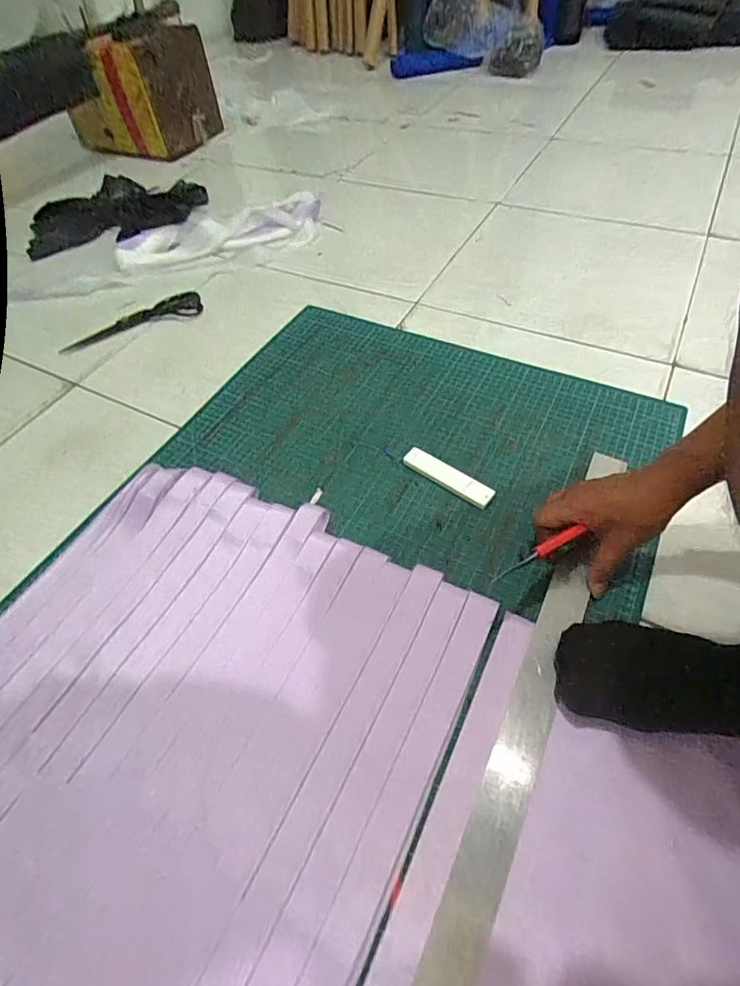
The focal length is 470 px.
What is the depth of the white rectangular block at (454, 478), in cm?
56.3
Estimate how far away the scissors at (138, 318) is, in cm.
79.8
